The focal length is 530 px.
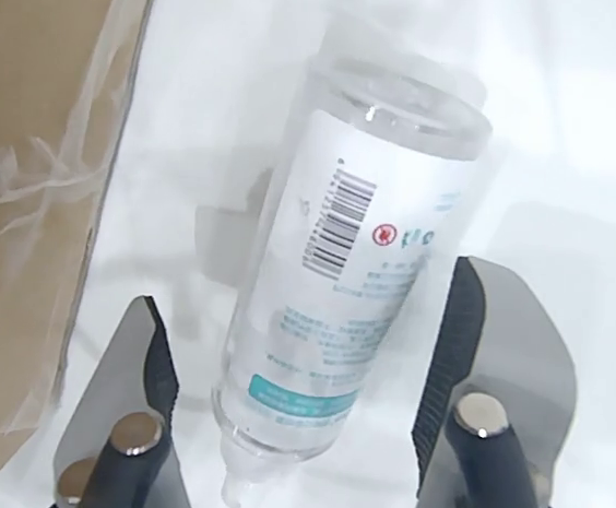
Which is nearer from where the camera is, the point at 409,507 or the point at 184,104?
the point at 184,104

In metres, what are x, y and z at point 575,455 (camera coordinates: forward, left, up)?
(0.162, -0.085, -0.065)

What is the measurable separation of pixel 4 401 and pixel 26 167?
8.8cm

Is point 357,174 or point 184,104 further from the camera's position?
point 184,104

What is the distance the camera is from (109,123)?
0.481ft

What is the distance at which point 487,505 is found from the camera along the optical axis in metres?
0.067

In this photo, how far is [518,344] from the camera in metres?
0.092

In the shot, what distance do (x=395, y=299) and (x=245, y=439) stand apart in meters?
0.055

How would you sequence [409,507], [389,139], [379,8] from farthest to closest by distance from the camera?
[409,507], [379,8], [389,139]

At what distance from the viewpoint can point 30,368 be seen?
0.175 meters

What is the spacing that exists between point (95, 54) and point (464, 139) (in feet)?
0.282

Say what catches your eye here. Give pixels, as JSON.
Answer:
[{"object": "clear bottle", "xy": [367, 213]}]

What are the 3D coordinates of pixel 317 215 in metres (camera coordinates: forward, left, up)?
(0.106, -0.002, 0.007)

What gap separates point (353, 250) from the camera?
107mm

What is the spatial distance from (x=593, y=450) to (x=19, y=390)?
0.610ft

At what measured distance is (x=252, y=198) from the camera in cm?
15.3

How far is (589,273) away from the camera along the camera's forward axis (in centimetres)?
13.6

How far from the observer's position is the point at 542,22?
113 mm
